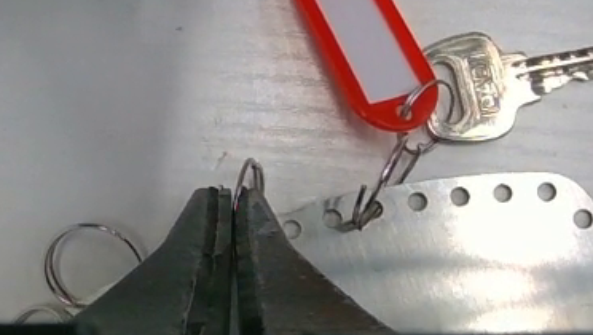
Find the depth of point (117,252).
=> ~16.3 cm
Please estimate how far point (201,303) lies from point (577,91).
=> ~11.7 cm
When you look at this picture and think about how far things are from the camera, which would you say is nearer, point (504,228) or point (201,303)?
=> point (201,303)
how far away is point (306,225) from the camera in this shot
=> ~16.2 cm
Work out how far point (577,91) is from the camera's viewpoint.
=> ~16.7 cm
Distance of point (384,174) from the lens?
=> ~16.2 cm
